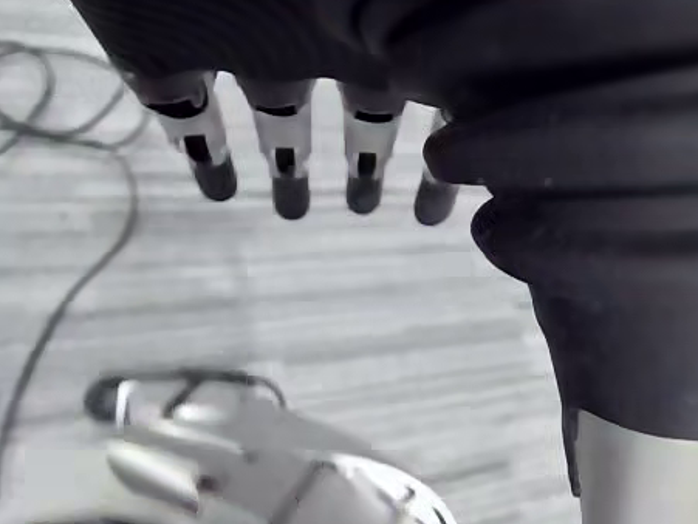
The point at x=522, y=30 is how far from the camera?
Estimated at 5.3 cm.

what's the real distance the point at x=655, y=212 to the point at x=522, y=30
About 2.6 cm apart.

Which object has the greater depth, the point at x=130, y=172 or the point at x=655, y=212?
That's the point at x=130, y=172.

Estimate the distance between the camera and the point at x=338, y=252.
Approximately 70.1 cm.

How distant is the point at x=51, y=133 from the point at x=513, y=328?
Approximately 72.8 cm.

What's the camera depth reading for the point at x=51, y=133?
Maybe 62.2 cm.

